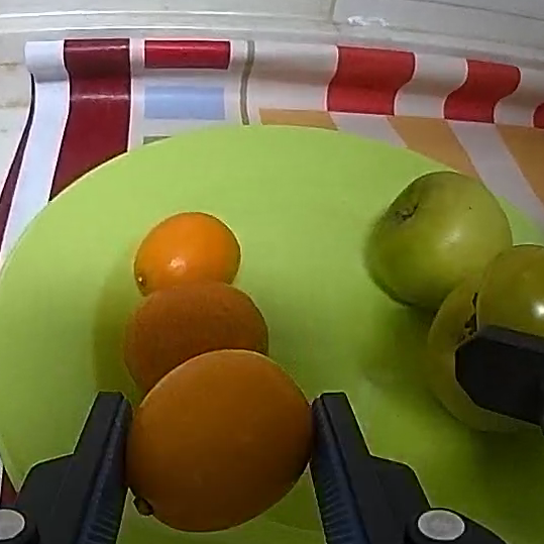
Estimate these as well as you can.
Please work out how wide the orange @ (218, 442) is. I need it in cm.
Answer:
About 3.6 cm across.
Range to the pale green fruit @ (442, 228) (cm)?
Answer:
The depth is 19.2 cm.
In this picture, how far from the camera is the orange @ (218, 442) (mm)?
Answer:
That's 102 mm.
